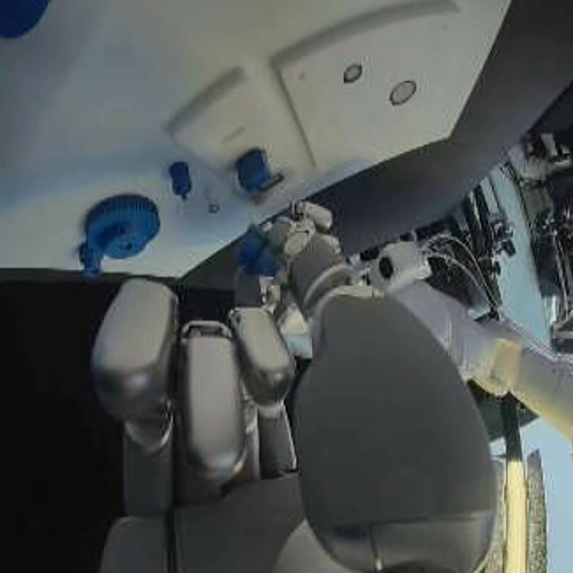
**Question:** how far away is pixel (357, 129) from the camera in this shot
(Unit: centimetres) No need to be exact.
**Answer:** 18 centimetres

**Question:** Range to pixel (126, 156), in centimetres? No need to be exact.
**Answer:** 12 centimetres

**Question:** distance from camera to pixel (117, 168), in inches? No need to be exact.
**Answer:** 5 inches

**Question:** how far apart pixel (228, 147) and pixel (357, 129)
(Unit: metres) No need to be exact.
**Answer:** 0.11 metres

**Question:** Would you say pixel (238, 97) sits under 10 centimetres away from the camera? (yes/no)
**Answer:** no

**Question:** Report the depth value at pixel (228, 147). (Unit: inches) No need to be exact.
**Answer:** 6 inches

